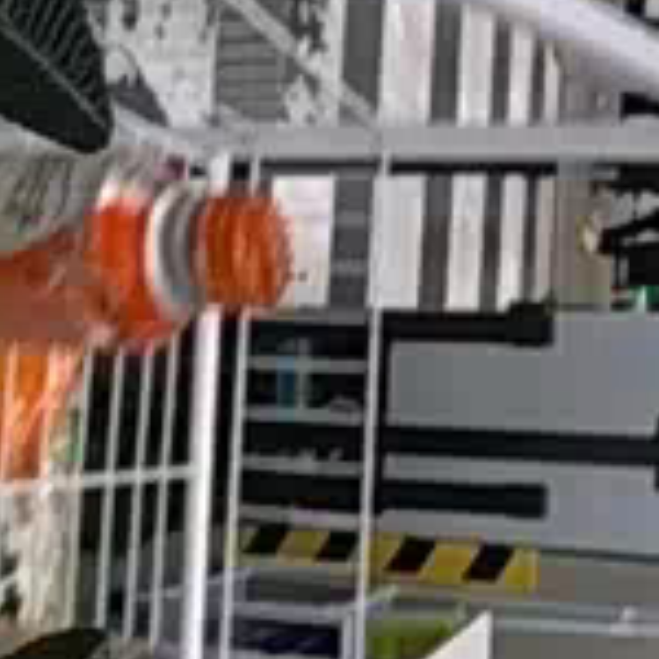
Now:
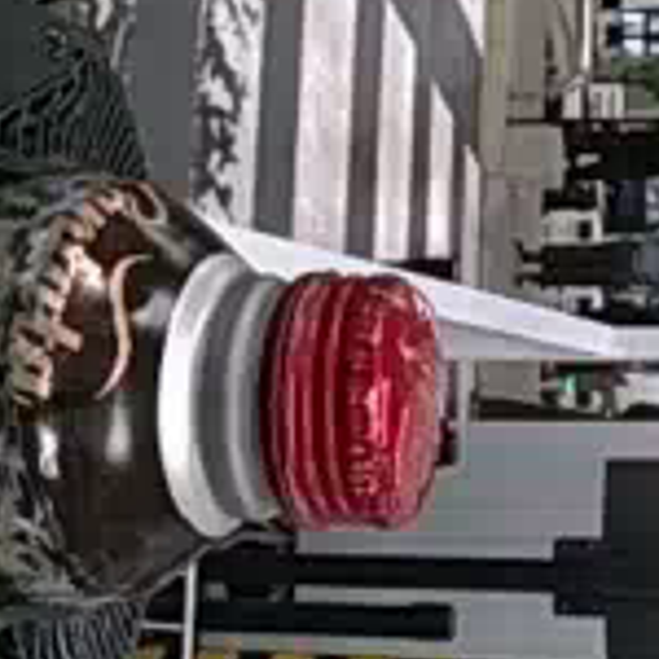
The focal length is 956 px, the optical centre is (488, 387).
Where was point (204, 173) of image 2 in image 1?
[293, 60]
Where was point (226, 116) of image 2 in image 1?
[315, 2]
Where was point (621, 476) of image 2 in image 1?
out of view
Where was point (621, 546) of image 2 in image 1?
out of view
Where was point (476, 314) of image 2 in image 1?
out of view
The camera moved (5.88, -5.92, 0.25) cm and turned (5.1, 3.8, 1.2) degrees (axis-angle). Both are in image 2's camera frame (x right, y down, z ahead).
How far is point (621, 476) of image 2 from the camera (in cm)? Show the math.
Match in image 1: out of view, so can't triangulate
Estimated depth: about 148.5 cm
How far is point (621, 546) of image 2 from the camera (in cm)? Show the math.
Match in image 1: out of view, so can't triangulate
Estimated depth: about 137.1 cm
